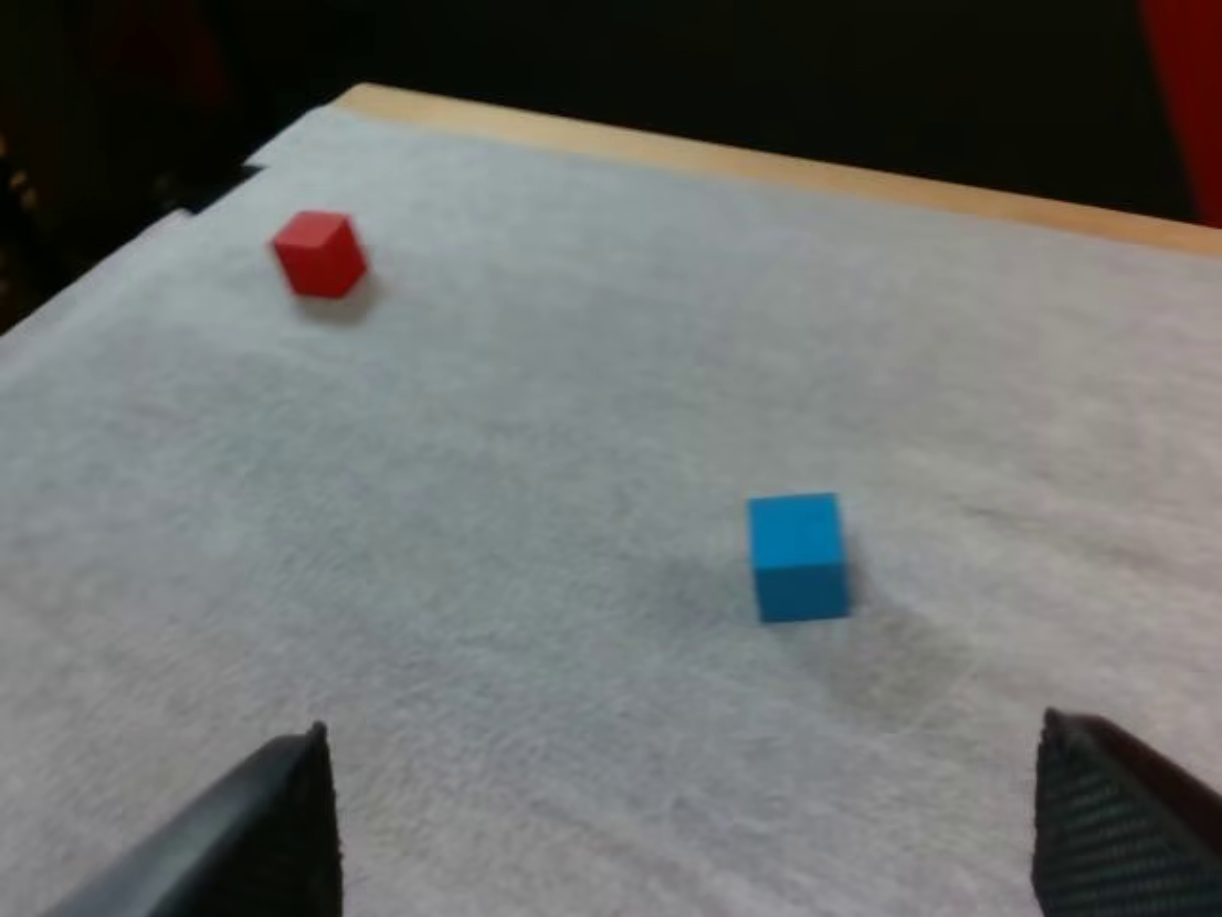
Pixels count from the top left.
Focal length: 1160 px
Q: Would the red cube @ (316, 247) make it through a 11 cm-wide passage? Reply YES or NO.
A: YES
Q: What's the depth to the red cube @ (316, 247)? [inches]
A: 28.5 in
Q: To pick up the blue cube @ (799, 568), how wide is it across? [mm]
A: 38 mm
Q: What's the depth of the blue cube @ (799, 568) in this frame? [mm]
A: 491 mm
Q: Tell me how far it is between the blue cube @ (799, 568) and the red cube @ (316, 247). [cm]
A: 39.5 cm
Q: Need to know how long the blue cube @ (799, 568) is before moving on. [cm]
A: 5.5 cm
